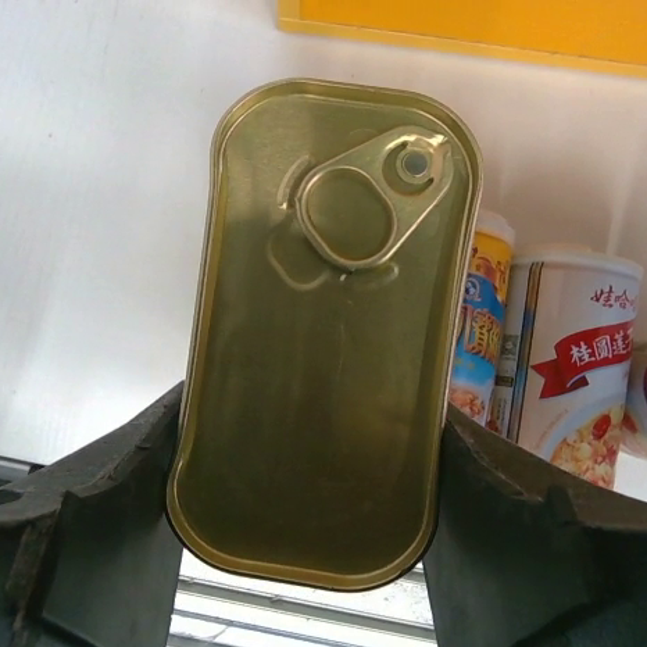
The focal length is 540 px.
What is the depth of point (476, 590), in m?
0.080
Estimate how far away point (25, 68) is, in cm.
30.5
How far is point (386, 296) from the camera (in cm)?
11.0
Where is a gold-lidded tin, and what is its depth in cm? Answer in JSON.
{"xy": [333, 317], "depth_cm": 11.0}
